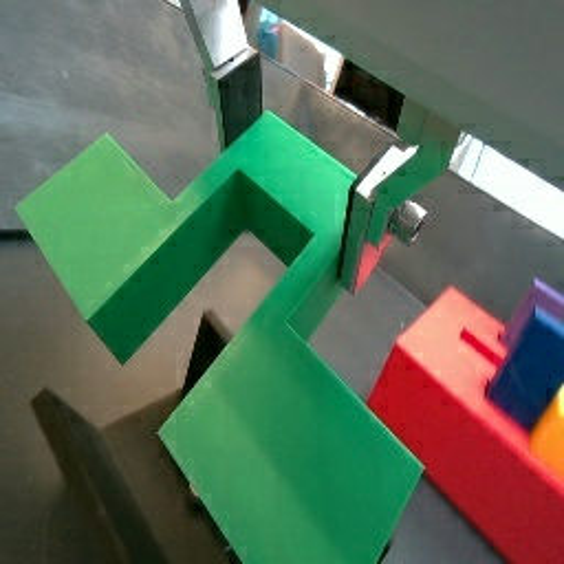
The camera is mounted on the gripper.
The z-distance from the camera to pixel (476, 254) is 477 mm.
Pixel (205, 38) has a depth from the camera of 133 mm.
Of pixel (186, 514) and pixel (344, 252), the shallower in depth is pixel (344, 252).
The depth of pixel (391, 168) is 108 mm.
